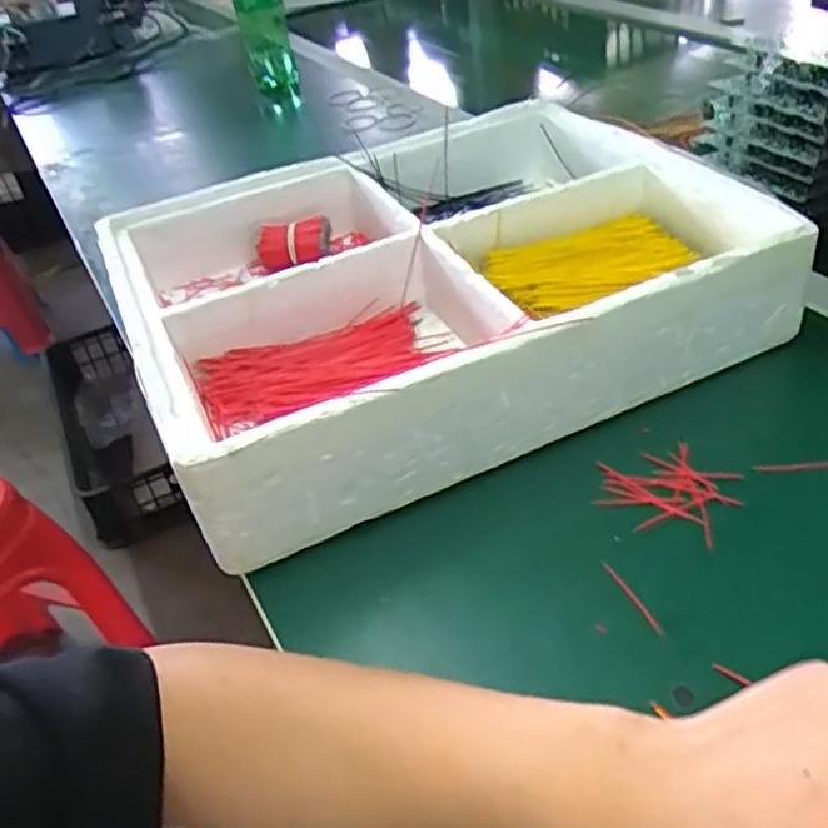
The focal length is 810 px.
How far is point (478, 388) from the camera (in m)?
0.50
